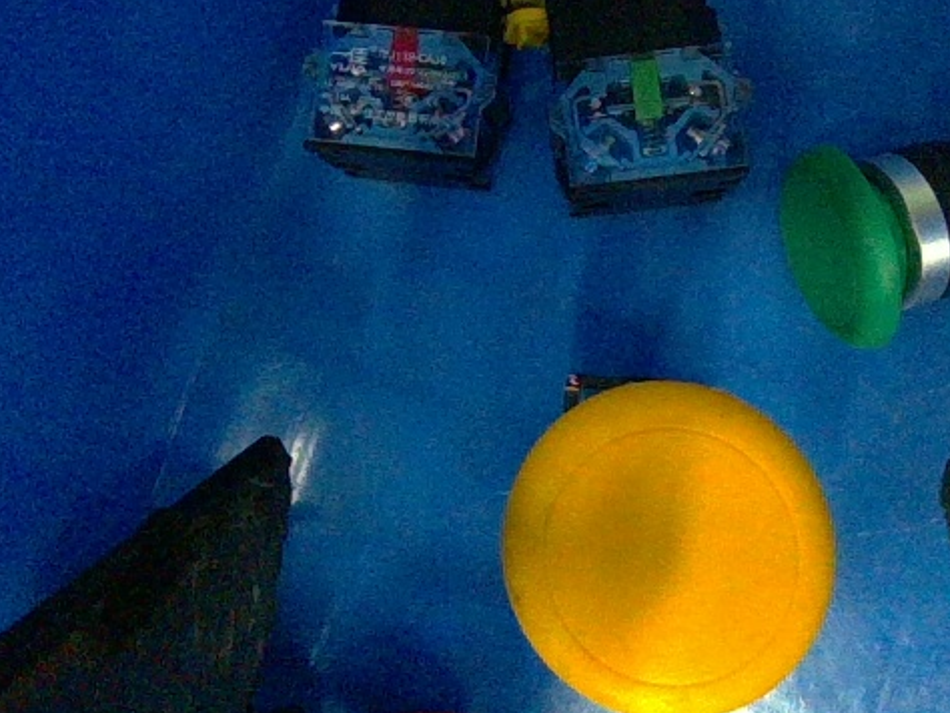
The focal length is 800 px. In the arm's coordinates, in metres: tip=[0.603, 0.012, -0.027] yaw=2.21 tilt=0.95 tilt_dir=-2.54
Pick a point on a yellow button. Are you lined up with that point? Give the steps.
Yellow button: at (670, 547)
Where the gripper would land if lowered vertically: (604, 454)
Offset right in the image ≈ 0.005 m
Offset up in the image ≈ -0.013 m
Image right, in the arm's axes = (cos(yaw), sin(yaw)) = (cos(2.21), sin(2.21)) = (-0.597, 0.803)
Image up, in the arm's axes = (-sin(yaw), cos(yaw)) = (-0.803, -0.597)
Move = offset right · image right + offset up · image up = 0.005 · (-0.597, 0.803) + (-0.013) · (-0.803, -0.597) = (0.007, 0.012) m
Target = tip + move = (0.603, 0.012) + (0.007, 0.012) = (0.610, 0.024) m
Length of the move = √(0.007² + 0.012²) = 0.014 m
Lined up (within 0.02 m)? 0.014 < 0.02, so yes
